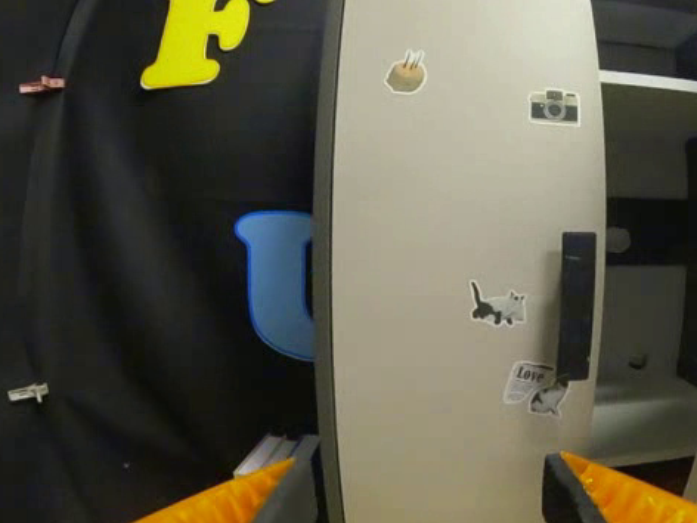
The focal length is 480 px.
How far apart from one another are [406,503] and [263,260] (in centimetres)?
56.5

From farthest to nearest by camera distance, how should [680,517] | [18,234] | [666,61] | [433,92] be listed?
[18,234] > [666,61] > [433,92] > [680,517]

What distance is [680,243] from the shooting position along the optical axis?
63.3 centimetres

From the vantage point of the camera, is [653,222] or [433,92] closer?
[433,92]

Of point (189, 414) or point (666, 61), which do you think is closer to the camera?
point (666, 61)

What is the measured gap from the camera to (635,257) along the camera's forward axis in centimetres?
65.3

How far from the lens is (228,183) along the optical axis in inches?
34.76

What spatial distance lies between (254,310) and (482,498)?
0.58m

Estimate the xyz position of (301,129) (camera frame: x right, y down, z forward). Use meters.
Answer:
(-0.093, -0.279, 0.855)

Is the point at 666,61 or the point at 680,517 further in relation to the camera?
the point at 666,61

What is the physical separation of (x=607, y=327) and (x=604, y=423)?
0.20m

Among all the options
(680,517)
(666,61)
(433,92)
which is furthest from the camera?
(666,61)

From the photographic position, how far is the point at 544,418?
1.351 ft

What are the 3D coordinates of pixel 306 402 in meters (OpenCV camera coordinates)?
(-0.089, 0.314, 0.892)

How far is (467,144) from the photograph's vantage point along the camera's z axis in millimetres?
408

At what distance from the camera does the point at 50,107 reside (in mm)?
858

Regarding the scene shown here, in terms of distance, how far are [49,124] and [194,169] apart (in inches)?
15.42

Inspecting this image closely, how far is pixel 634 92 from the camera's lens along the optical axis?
409 millimetres

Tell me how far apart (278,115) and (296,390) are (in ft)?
1.97

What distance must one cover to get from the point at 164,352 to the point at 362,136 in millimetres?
728

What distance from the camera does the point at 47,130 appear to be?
2.828 feet

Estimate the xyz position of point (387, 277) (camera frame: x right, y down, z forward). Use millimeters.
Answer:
(35, 16, 431)

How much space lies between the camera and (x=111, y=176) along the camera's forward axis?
2.920 ft
